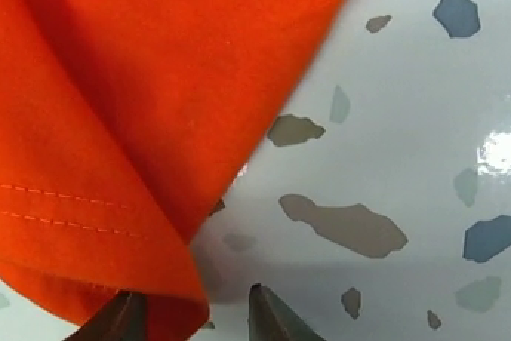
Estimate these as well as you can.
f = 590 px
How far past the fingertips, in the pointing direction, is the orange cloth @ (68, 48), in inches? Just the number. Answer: 1.8
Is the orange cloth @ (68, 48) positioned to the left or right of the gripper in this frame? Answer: left
